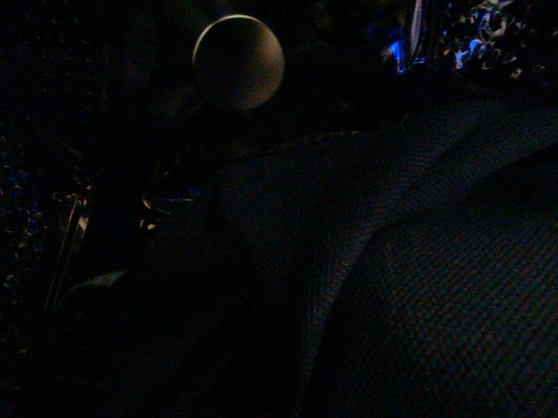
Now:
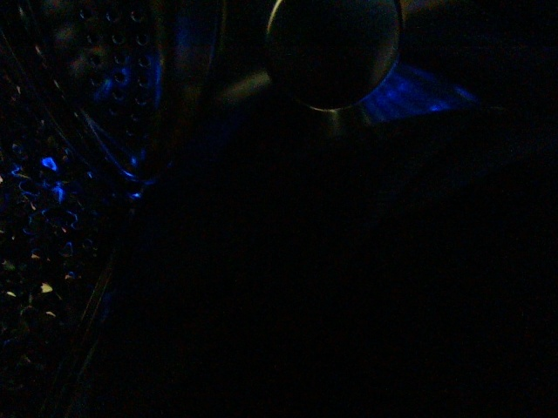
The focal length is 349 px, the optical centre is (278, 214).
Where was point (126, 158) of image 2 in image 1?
[75, 156]
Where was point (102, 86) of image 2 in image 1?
[54, 94]
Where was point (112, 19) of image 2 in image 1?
[64, 41]
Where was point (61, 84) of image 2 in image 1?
[18, 91]
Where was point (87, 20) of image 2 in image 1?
[42, 41]
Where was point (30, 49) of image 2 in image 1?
out of view
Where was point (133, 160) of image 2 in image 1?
[82, 156]
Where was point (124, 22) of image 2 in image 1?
[75, 43]
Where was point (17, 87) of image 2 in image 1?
out of view
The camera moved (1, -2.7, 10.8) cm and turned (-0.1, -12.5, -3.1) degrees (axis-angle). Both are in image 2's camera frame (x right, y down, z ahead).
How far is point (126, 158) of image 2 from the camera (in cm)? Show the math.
In image 1: (75, 156)
Lens distortion: small
Corrected for the turn = (75, 156) rotated by (0.1, 12.5, 3.1) degrees = (170, 153)
Parallax in x = 170 − 126 = 44 px
Pixels from centre = 170 − 278 = -108 px
Depth = (focal length × move right − pixels from centre × move ahead) / parallax = (349 × 1 − (-108) × 10.8) / 44 = (349 − (-1166.4)) / 44 = 1515.4 / 44 = 34.4 cm
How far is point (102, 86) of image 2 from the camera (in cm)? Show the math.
In image 1: (54, 94)
Lens distortion: small
Corrected for the turn = (54, 94) rotated by (0.1, 12.5, 3.1) degrees = (155, 97)
Parallax in x = 155 − 102 = 53 px
Pixels from centre = 155 − 278 = -123 px
Depth = (focal length × move right − pixels from centre × move ahead) / parallax = (349 × 1 − (-123) × 10.8) / 53 = (349 − (-1328.4)) / 53 = 1677.4 / 53 = 31.6 cm
